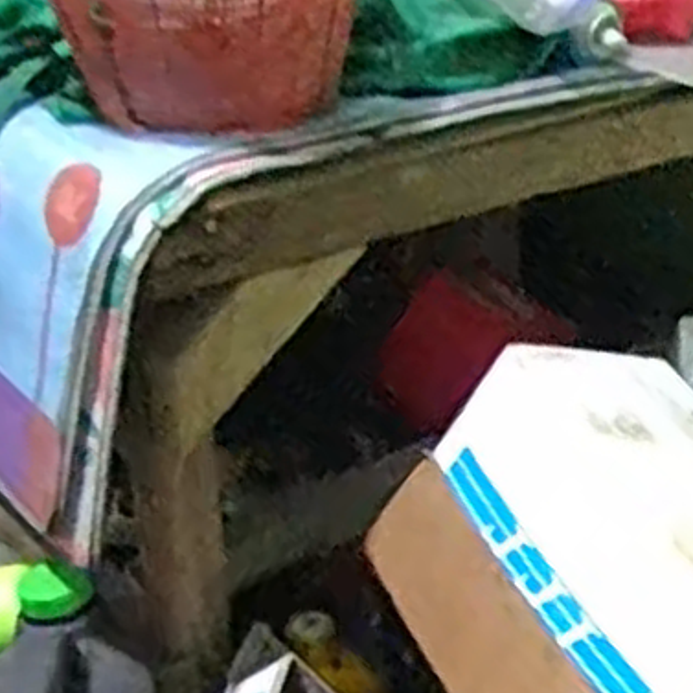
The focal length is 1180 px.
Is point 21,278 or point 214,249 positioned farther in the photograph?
point 21,278

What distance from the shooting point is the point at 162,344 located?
2.318ft

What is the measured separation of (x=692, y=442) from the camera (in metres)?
0.787

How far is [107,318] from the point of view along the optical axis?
0.683 meters

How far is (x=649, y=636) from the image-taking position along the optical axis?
2.172 ft

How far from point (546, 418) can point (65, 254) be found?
0.294 meters

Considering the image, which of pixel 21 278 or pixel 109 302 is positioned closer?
pixel 109 302

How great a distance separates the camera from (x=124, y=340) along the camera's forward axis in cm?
69.0

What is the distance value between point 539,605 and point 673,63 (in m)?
0.413

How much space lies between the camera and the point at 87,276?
683mm

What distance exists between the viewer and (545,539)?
72.1 centimetres

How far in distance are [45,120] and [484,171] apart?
0.272 m

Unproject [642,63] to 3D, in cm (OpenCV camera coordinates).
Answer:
(21.3, -20.3, 85.1)

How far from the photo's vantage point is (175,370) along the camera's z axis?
0.719m

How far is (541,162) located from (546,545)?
0.888 ft

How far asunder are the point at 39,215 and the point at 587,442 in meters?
0.351

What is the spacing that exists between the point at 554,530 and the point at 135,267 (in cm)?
28.8

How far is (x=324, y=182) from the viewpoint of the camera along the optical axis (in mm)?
725

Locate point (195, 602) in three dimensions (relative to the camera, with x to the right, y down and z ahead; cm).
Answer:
(-10.1, 17.4, 81.3)

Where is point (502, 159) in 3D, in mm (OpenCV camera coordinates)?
(106, -125, 802)
